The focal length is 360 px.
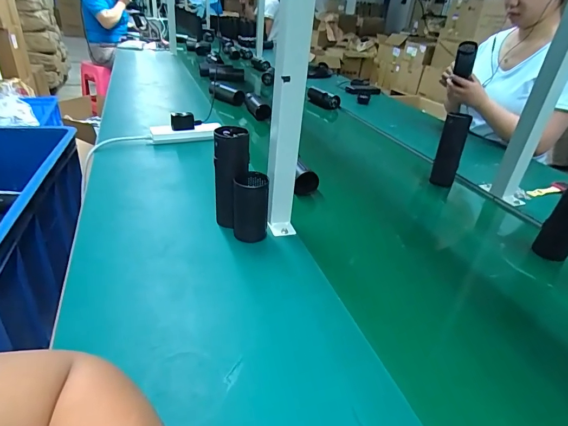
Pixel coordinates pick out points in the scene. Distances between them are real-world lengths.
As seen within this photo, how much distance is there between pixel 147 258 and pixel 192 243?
71 millimetres

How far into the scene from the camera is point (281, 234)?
2.033ft

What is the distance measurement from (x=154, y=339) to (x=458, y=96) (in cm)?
110.2

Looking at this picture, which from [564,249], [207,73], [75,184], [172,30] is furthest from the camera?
[172,30]

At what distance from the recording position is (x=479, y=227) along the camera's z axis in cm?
87.9

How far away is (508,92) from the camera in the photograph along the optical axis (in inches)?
44.28

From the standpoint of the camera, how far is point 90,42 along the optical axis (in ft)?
8.005

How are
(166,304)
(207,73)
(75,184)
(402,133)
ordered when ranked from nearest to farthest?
(166,304) < (75,184) < (402,133) < (207,73)

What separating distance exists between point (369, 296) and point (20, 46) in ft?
7.814

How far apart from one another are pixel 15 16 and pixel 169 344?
8.615ft

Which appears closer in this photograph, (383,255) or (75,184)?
(75,184)

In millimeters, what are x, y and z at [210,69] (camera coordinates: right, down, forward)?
(-328, -641, 1622)

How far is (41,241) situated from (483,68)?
4.730 feet

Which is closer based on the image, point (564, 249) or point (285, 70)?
point (285, 70)

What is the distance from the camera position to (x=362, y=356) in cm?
41.2

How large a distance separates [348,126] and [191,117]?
0.674 metres

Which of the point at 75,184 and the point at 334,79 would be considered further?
the point at 334,79

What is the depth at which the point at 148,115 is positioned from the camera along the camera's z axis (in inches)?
45.61

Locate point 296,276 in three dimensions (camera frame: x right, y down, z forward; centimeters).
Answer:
(1.8, 9.2, 52.7)

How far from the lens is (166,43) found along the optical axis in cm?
236.1

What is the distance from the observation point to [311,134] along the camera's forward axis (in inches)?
57.43

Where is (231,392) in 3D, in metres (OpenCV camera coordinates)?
(-0.053, 0.184, 0.371)

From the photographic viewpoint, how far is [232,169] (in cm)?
57.8
